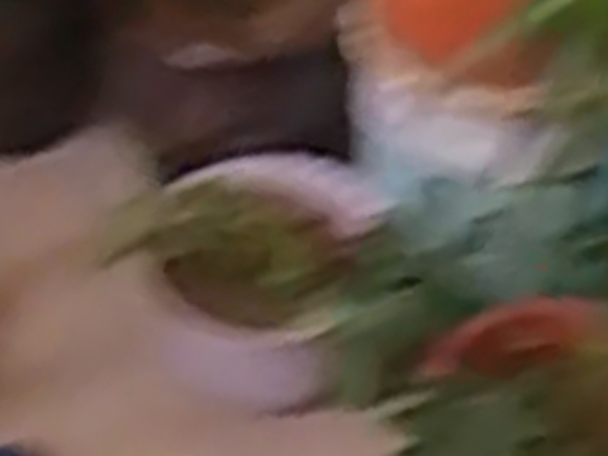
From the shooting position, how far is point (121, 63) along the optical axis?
73.96 inches

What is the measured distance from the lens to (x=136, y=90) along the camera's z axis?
1.90 m

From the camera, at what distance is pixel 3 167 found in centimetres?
190.4

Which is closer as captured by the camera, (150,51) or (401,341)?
(401,341)

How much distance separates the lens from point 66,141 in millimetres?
1928

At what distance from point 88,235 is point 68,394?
226 millimetres

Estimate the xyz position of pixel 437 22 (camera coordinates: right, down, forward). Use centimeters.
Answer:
(13.1, -20.1, 172.9)

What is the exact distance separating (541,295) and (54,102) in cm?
58.2

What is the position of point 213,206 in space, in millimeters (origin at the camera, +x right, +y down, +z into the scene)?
(-92, -22, 1775)

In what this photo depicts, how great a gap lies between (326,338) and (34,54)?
451 millimetres

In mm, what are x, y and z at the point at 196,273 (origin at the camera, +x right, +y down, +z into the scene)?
(-105, 45, 1715)

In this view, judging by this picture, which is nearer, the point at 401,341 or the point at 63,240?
the point at 401,341

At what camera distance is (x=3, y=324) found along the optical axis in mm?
1880

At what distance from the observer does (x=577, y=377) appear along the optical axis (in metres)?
1.63

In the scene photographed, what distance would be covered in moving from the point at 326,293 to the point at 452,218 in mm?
198

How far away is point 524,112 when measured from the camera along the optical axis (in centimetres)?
135.9

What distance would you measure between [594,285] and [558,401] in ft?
0.37

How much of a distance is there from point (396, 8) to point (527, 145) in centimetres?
37.0

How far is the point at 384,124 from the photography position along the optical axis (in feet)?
5.87

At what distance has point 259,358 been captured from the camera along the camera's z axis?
5.570 ft
